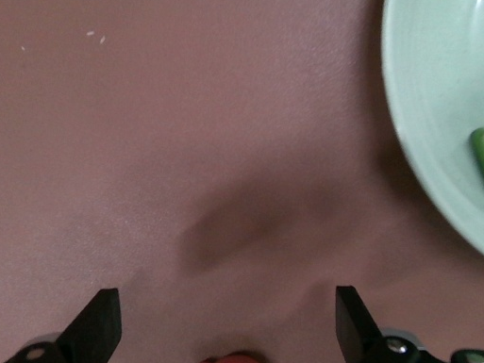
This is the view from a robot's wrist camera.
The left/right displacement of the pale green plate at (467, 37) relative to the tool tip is 10 centimeters to the right.
